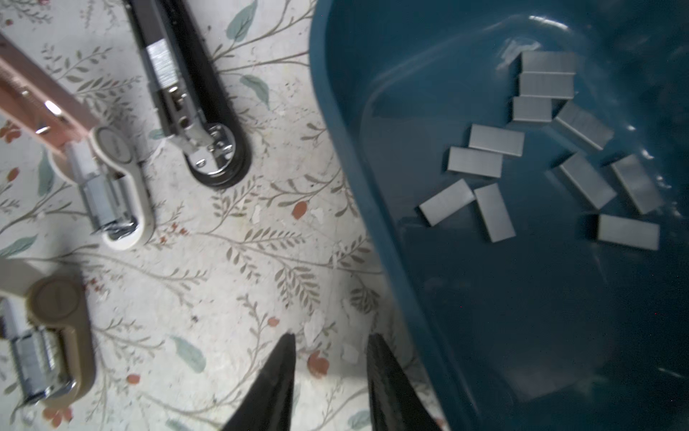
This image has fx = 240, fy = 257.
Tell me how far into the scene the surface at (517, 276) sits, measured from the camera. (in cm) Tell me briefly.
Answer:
12.3 centimetres.
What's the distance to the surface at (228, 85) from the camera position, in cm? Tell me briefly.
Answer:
Maybe 15.3 centimetres.
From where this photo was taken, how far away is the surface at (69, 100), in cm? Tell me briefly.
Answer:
Depth: 12.4 centimetres.
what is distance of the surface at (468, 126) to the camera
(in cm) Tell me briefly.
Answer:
Looks like 13.2 centimetres.
